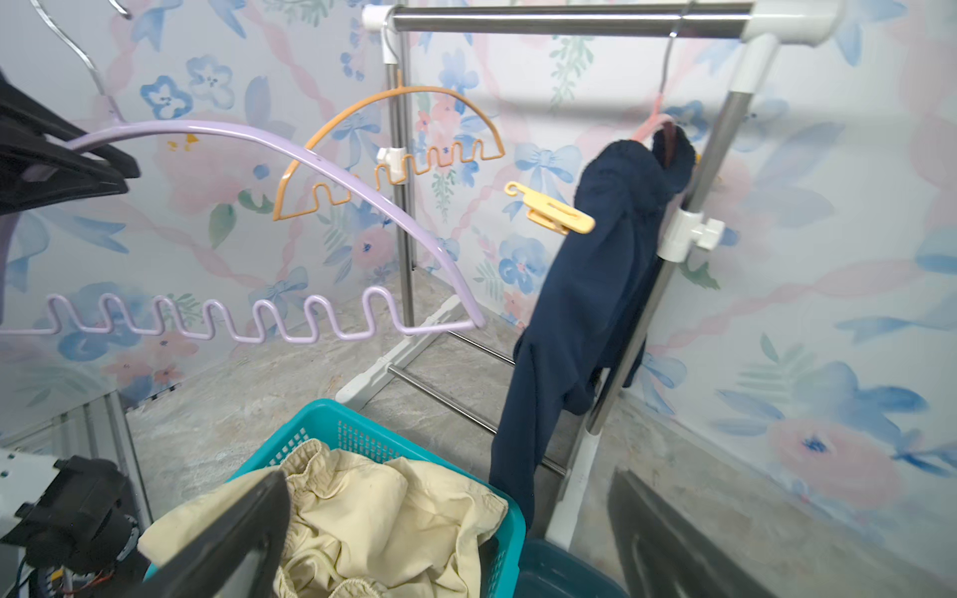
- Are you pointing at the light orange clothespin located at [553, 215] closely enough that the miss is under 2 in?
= Nope
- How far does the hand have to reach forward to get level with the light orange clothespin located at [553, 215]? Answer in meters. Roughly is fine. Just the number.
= 0.20
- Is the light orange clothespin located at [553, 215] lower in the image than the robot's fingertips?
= Nope
